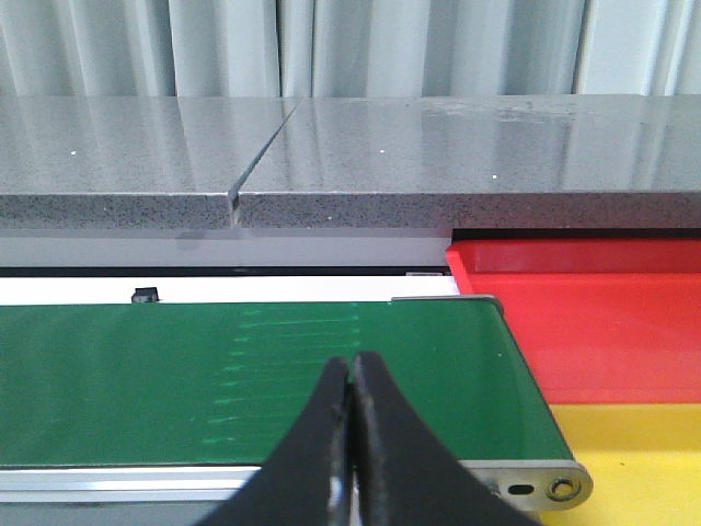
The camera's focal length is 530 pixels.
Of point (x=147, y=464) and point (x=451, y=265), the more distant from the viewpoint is point (x=451, y=265).
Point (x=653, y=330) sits 461 mm from the camera.
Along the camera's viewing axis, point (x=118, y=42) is 1028 mm out.
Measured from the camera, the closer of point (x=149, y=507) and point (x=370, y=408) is point (x=370, y=408).
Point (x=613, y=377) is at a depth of 403 mm.
